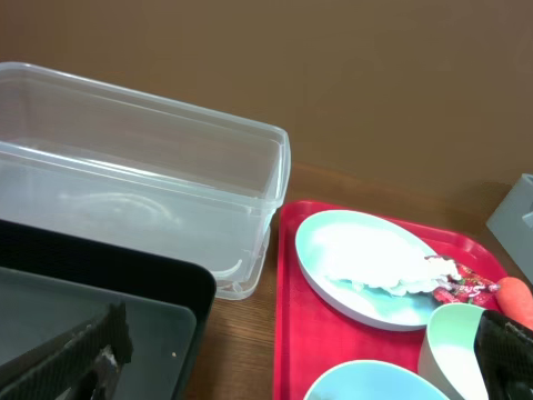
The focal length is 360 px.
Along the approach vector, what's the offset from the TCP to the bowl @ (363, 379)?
9.4 centimeters.
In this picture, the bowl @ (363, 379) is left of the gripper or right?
Right.
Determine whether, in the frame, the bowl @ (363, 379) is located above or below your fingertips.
Below.
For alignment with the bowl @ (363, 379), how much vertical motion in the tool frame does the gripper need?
Down by 14.3 centimeters.
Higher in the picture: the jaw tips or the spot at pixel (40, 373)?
The jaw tips.
